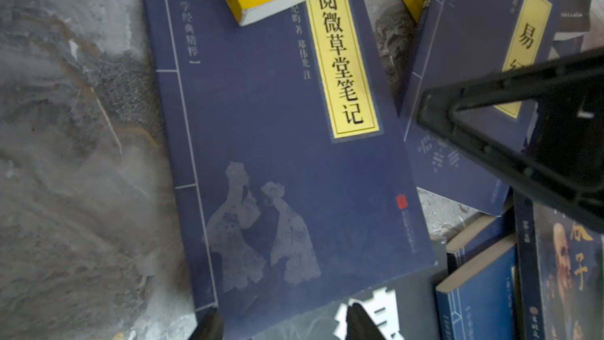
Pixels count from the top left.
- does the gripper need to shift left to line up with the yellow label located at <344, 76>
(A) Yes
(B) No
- B
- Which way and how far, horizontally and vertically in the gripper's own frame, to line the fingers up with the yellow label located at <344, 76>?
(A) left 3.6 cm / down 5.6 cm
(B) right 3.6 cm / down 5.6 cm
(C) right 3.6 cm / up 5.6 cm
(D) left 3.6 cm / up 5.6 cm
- C
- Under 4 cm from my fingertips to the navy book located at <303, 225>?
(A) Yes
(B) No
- B
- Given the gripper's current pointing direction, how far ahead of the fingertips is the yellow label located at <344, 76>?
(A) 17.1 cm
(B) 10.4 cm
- B
